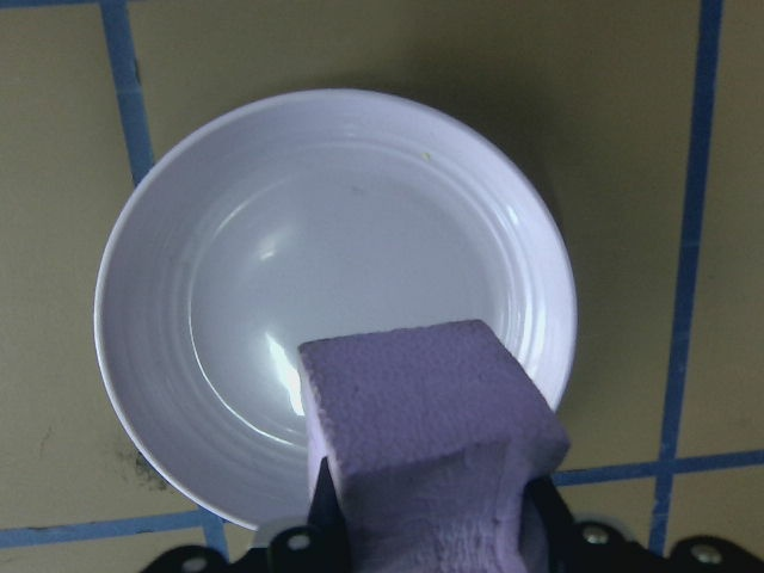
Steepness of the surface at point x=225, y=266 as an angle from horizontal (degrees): 8
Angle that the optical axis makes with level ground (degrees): 72
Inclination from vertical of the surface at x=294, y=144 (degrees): 60
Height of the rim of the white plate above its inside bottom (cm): 2.3
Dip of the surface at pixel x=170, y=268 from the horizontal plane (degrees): 31
